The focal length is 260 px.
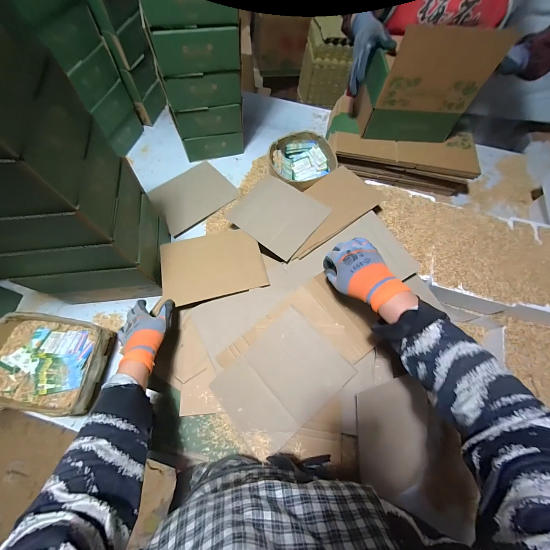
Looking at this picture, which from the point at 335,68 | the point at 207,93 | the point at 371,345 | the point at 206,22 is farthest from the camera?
the point at 335,68

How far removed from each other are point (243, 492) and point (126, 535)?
14.7 centimetres

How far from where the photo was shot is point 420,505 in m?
0.524

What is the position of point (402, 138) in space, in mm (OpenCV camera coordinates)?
(383, -410, 773)

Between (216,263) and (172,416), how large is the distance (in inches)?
13.15

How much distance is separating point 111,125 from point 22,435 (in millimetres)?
1475

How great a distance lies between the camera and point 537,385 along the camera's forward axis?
0.558 m

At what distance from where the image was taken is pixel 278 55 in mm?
1655

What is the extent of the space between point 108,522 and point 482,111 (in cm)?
202.4

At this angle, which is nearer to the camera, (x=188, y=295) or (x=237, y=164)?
(x=188, y=295)

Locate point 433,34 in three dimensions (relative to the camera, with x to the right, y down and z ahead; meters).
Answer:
(0.338, -0.511, 0.548)

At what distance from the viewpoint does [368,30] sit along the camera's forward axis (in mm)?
648

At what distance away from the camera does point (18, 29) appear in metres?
0.301

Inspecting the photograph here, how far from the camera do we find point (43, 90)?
1.091 feet

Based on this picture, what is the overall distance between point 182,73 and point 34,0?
290 millimetres

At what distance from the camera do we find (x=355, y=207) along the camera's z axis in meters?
0.629

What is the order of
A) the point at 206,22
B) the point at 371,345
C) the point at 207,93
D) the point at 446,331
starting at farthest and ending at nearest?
the point at 207,93, the point at 206,22, the point at 371,345, the point at 446,331

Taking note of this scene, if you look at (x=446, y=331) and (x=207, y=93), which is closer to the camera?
(x=446, y=331)

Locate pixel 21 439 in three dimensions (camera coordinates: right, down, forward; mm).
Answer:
(-1199, 778, 1217)

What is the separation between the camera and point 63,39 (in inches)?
23.40

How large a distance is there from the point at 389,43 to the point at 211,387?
2.990 feet

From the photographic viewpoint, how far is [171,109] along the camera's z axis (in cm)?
69.5

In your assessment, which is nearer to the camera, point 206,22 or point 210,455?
point 210,455
